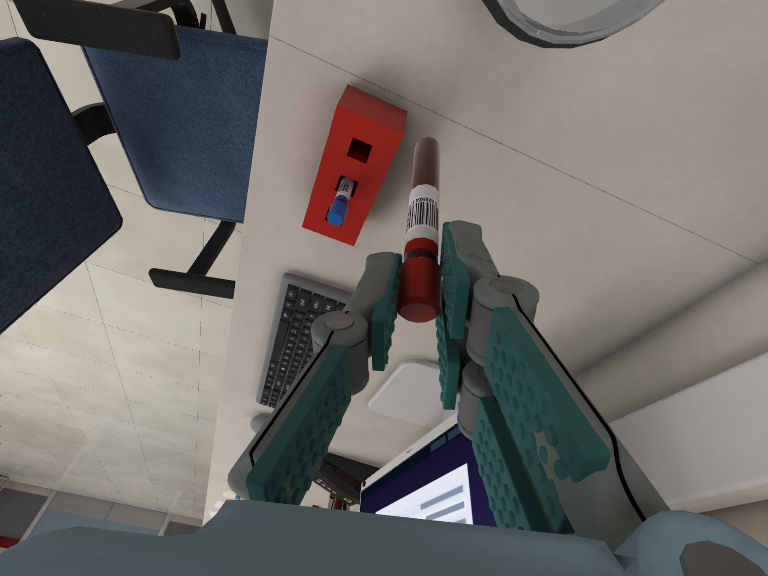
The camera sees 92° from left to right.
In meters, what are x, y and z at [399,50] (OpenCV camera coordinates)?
(0.013, -0.205, 0.321)

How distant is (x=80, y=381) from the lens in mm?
3071

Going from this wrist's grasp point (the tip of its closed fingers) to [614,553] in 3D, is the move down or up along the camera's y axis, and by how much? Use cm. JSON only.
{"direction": "down", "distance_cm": 2.5}

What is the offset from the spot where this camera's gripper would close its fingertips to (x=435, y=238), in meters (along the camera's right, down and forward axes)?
(0.007, -0.022, 0.011)

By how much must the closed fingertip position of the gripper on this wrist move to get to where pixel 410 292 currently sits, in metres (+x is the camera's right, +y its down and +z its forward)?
(-0.004, -0.002, -0.007)

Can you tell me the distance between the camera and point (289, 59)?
33.6cm

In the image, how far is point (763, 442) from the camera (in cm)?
35.2

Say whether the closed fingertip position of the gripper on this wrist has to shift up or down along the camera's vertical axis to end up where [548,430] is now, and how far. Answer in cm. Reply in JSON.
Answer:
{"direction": "down", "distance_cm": 1.8}

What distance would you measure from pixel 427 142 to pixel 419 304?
0.09m

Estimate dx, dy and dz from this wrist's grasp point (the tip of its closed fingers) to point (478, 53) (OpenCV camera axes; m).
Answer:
(0.068, -0.202, 0.187)

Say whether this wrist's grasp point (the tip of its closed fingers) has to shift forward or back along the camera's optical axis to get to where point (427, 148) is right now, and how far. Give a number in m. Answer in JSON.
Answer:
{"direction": "forward", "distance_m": 0.042}

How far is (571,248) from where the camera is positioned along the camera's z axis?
1.483ft

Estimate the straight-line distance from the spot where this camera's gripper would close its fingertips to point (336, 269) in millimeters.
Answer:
402

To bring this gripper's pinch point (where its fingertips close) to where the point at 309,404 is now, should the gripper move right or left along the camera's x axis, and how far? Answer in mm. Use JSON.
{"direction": "left", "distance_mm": 27}

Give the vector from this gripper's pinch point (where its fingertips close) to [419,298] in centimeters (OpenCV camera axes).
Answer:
(-0.1, 0.0, -0.9)

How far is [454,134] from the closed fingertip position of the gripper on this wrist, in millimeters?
290

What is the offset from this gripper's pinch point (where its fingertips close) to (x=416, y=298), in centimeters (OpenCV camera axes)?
(-0.2, 0.0, -0.8)

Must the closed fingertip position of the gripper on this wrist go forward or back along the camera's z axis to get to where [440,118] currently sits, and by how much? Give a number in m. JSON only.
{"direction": "forward", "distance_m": 0.229}
